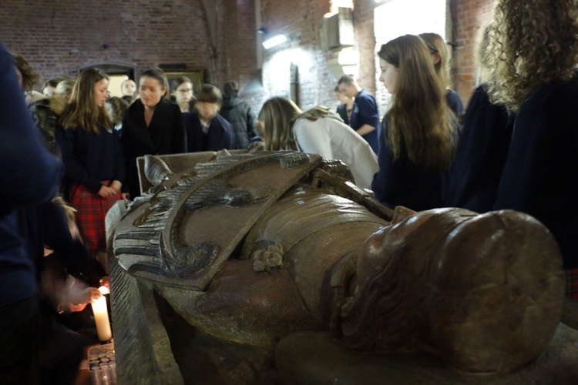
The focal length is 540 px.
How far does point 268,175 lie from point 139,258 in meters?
0.58

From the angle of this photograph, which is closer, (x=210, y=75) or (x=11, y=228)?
(x=11, y=228)

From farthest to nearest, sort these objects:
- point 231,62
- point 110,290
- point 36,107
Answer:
point 231,62
point 36,107
point 110,290

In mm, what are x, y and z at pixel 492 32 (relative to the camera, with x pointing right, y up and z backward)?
(662, 522, -1751)

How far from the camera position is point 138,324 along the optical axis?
6.10 ft

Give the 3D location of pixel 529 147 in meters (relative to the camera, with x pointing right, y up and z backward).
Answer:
(0.70, 0.13, -1.56)

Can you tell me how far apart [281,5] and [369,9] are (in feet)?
10.4

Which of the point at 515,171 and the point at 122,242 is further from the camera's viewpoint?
the point at 122,242

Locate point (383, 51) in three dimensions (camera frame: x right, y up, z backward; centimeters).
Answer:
(42, 63, -240)

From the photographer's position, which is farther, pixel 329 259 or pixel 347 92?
pixel 347 92

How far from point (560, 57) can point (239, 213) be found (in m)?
1.13

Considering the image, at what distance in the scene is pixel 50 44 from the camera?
11914 mm

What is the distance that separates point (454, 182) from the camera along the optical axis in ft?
6.16

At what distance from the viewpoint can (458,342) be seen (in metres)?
1.07

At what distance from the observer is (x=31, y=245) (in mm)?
2039

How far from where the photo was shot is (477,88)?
6.01 ft

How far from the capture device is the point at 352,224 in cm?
166

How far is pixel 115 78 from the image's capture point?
12688 millimetres

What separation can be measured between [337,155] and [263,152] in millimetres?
958

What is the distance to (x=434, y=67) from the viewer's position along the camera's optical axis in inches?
102

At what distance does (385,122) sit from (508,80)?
806 mm

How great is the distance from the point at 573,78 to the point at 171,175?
5.91ft

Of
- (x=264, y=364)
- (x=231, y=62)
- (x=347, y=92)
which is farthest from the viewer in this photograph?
(x=231, y=62)
